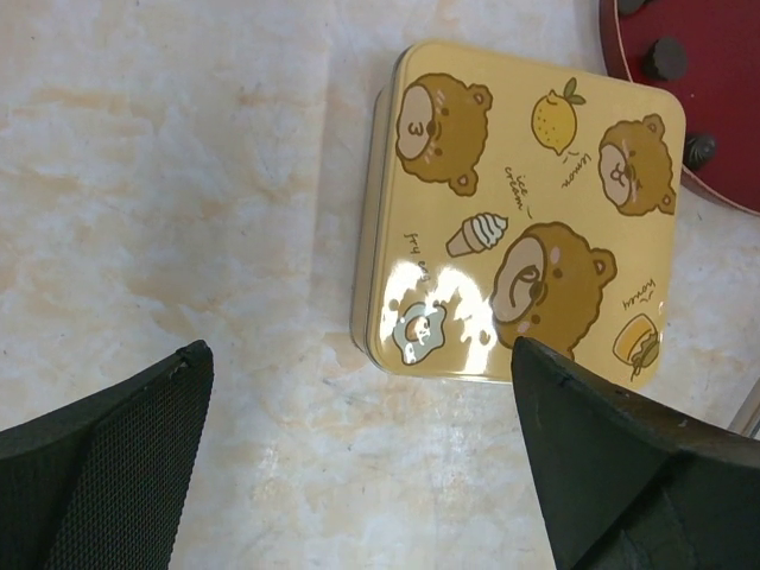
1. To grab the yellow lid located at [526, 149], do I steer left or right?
right
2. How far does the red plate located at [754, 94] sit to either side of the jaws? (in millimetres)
299 to the right
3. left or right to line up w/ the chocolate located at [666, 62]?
right
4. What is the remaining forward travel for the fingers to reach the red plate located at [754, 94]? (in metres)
0.280
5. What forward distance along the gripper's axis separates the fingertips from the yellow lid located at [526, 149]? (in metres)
0.162
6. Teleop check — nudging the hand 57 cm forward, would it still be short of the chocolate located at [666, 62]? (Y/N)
N
